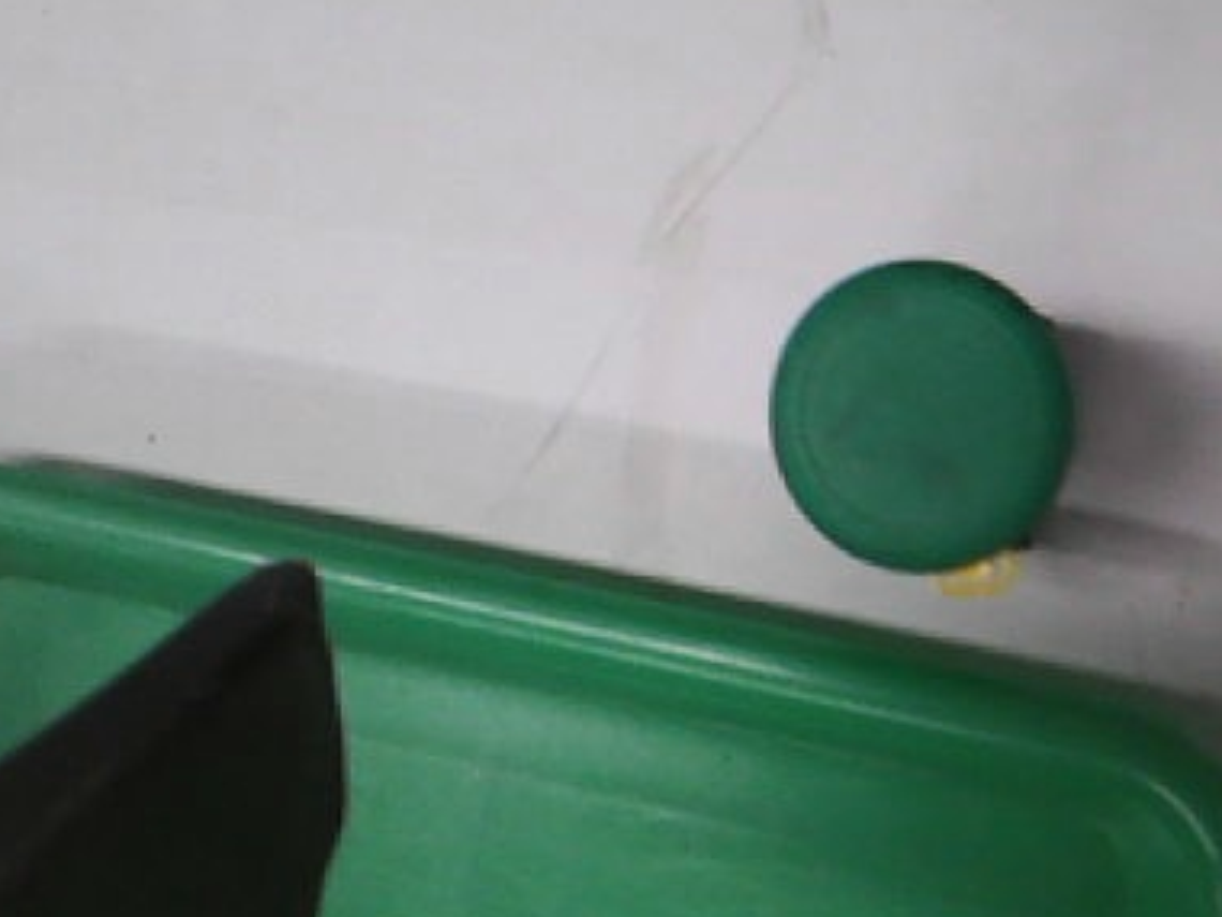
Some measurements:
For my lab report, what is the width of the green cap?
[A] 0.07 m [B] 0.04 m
[B]
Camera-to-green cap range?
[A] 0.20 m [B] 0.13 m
[A]
